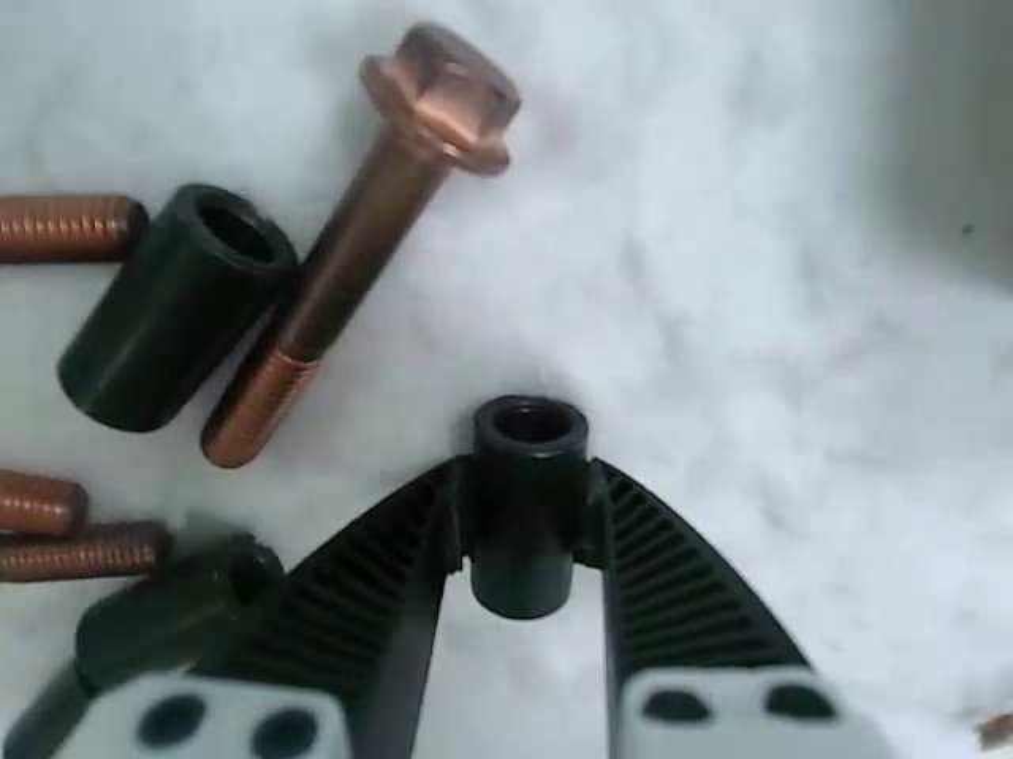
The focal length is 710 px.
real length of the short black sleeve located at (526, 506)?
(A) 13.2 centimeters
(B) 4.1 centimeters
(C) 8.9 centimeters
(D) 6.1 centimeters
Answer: (B)
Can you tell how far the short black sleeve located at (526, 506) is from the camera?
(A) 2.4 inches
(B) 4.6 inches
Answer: (B)
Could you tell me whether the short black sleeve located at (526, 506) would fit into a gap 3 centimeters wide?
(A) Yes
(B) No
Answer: (A)
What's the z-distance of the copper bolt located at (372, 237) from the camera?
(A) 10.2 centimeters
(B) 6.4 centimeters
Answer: (A)
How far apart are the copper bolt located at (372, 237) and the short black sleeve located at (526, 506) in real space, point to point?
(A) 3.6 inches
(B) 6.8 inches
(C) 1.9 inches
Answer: (C)
